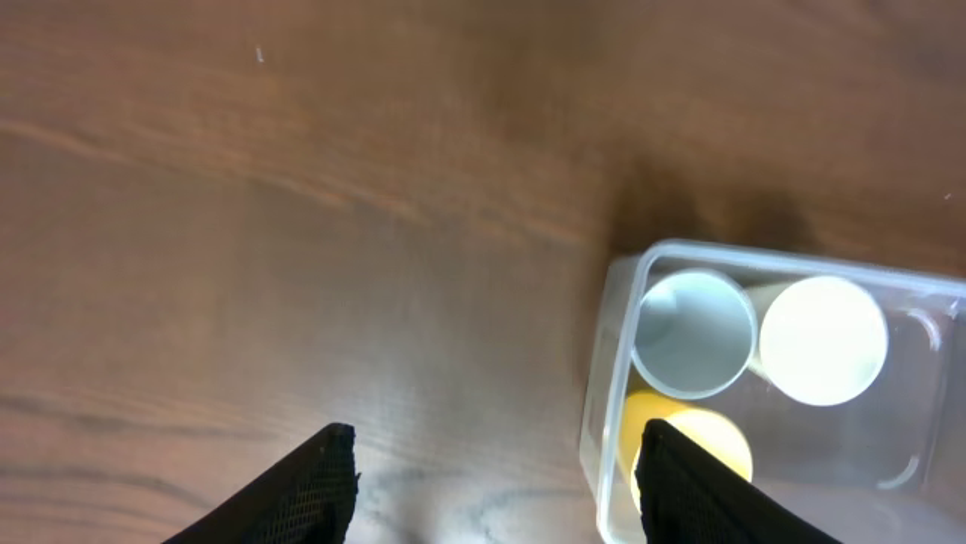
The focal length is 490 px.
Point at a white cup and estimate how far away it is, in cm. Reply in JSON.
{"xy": [823, 334], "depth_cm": 29.9}
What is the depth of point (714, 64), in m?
0.372
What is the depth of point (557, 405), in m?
0.380
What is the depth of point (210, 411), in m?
0.366
